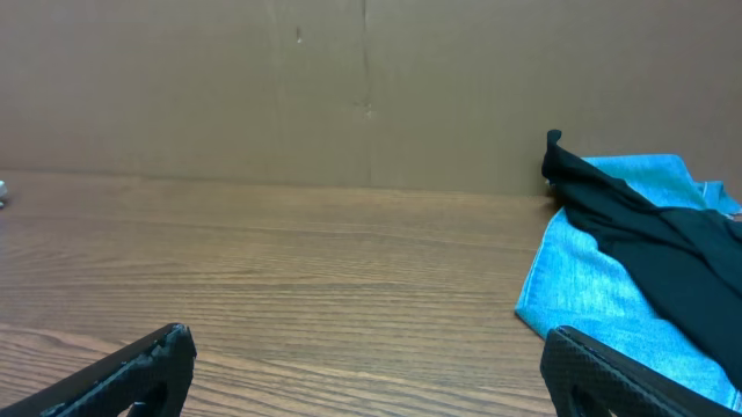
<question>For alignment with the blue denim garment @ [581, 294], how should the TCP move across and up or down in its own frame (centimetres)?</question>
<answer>right: 21.3, then down: 16.5</answer>
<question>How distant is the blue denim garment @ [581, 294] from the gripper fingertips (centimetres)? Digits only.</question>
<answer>35.7</answer>
